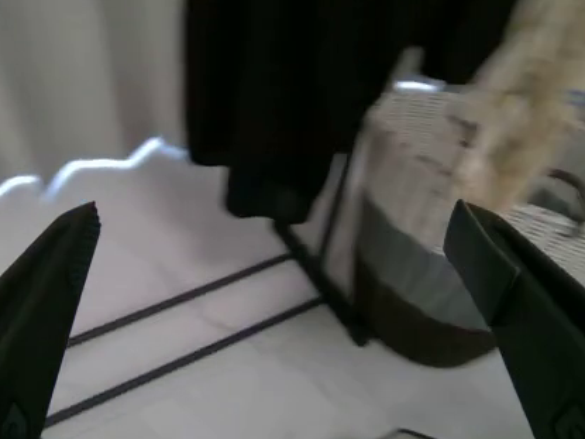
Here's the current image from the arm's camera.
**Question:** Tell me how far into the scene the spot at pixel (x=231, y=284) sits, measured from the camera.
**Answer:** about 41.7 in

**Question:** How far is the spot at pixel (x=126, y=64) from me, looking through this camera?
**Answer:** about 43.7 in

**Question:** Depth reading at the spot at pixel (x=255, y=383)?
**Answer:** about 36.0 in

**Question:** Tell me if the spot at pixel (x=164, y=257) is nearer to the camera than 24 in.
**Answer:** no

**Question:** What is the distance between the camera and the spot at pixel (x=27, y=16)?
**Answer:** about 35.7 in

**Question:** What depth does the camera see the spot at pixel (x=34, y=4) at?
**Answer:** about 35.5 in

